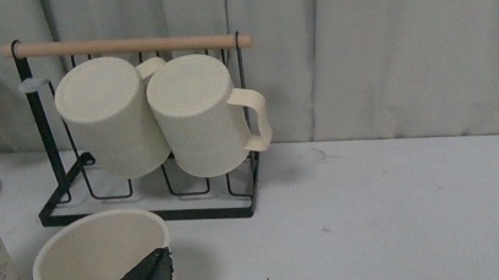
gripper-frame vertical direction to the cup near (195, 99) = Down.
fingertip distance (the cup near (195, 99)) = 13.3 inches.
